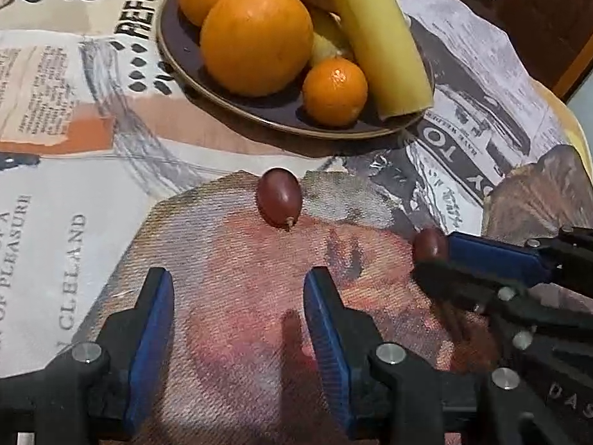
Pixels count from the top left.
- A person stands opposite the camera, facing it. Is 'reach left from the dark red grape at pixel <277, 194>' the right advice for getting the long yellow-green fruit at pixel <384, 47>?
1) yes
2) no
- 1
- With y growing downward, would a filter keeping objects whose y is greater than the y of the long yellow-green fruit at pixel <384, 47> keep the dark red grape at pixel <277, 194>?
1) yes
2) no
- 1
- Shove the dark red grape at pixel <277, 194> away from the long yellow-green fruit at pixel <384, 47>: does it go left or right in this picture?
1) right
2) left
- 2
